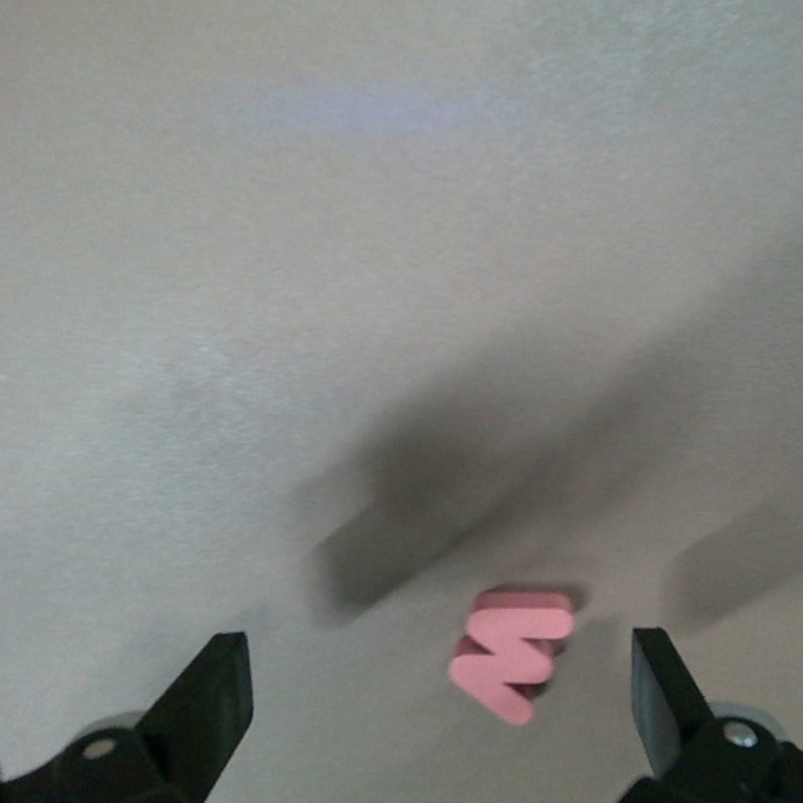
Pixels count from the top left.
Which direction along each gripper axis, and how far, to get the fingertips on the pink w-shaped letter at <502, 659>?
Answer:
Right 1.5 cm, down 0.3 cm and back 0.4 cm
